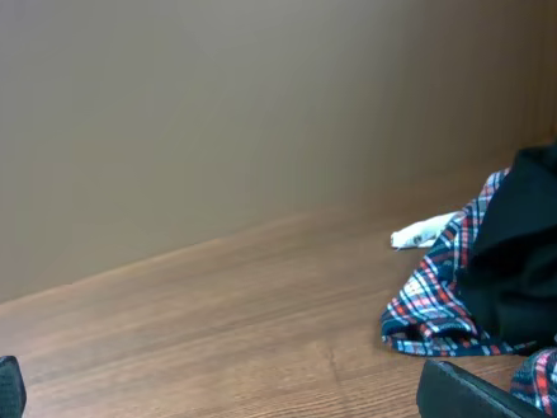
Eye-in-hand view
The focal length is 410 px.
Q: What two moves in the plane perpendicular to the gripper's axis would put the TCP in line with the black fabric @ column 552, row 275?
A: 22.7 cm to the right and 7.9 cm down.
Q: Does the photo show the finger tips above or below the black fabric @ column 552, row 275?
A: Below.
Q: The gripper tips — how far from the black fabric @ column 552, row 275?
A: 29.9 cm.
